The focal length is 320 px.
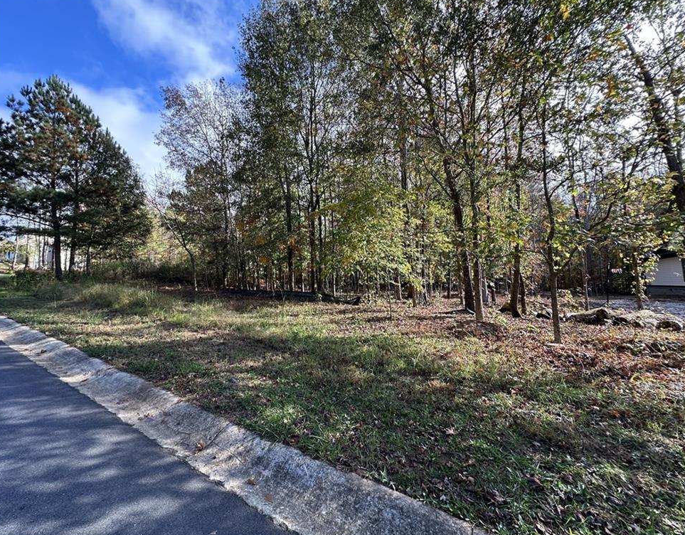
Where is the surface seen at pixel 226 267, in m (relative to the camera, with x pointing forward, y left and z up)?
(15.38, 5.63, 0.02)

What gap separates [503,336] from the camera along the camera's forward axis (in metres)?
5.15

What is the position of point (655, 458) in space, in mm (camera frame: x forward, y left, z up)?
(2050, -1999, -1220)

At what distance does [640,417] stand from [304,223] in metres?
10.7

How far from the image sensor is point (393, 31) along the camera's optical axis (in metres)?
5.91

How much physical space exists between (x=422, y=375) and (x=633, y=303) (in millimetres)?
16012

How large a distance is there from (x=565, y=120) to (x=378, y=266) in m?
4.26

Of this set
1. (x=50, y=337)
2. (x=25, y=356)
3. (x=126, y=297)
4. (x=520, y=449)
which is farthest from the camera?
(x=126, y=297)

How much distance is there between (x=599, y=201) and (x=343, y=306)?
6.66 metres

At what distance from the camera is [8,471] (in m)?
2.08

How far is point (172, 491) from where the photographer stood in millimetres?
1927

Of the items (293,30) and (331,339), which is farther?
(293,30)

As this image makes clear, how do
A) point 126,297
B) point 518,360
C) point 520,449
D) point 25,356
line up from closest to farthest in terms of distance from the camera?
point 520,449
point 518,360
point 25,356
point 126,297

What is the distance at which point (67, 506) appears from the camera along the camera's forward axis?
178cm

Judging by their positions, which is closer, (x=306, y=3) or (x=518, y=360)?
(x=518, y=360)

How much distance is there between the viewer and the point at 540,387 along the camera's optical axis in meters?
3.12

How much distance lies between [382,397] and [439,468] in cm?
105

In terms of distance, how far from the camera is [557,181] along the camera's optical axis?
15.2 ft

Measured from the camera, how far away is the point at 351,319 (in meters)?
7.29

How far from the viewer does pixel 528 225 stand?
4.72 m

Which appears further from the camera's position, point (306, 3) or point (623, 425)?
point (306, 3)

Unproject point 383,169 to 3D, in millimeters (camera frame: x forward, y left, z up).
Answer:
(9674, -1231, 2981)

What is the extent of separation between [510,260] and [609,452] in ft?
11.8
